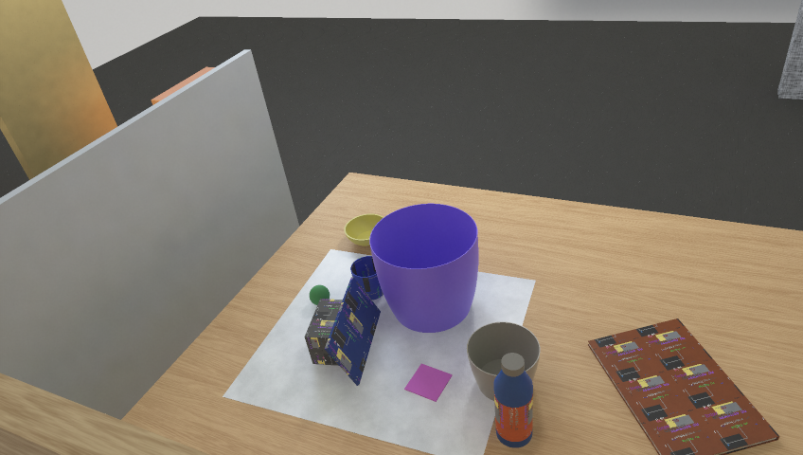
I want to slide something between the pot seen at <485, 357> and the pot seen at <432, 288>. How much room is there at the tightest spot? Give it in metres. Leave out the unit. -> 0.075
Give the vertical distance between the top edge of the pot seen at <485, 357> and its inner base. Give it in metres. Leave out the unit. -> 0.073
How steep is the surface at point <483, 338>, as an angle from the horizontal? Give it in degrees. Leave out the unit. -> 82
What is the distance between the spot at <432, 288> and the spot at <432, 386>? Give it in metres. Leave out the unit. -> 0.157
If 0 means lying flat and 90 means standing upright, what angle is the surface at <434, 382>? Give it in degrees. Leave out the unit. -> 0
